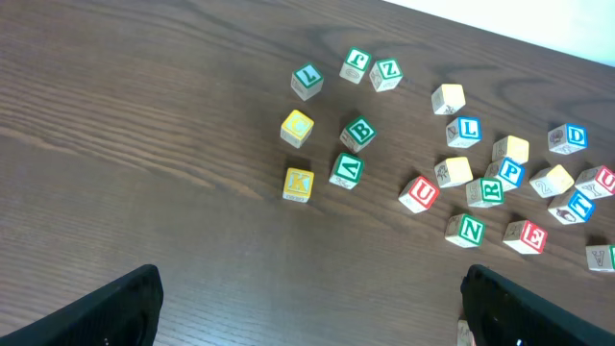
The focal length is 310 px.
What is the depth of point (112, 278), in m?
0.326
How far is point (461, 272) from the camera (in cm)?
37.7
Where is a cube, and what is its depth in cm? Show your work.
Position in the image: (569, 140)
Edge pixels: (567, 124), (567, 154)
Span in pixels = 154 - 124 = 30 px
Physical span ≈ 4.3 cm
Depth = focal length * physical span / span in pixels = 310 * 4.3 / 30 = 44.4 cm
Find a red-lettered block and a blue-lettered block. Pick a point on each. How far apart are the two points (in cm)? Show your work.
Red-lettered block: pixel (524, 235), depth ≈ 36.9 cm
Blue-lettered block: pixel (464, 134), depth ≈ 39.7 cm
Gap in the image plane ≈ 13.7 cm
Depth gap = 39.7 - 36.9 = 2.8 cm
Straight-line distance = sqrt(gap in the image plane^2 + depth gap^2) = sqrt(13.7^2 + 2.8^2) = 14.0 cm
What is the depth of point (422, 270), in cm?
37.2
